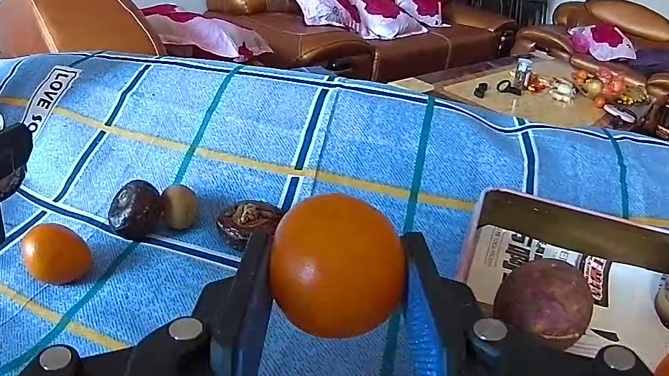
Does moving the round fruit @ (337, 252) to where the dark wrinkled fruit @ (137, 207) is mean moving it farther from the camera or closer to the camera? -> farther
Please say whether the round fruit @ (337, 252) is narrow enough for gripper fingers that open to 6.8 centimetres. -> yes
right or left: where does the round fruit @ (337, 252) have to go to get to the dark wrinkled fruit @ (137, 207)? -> left
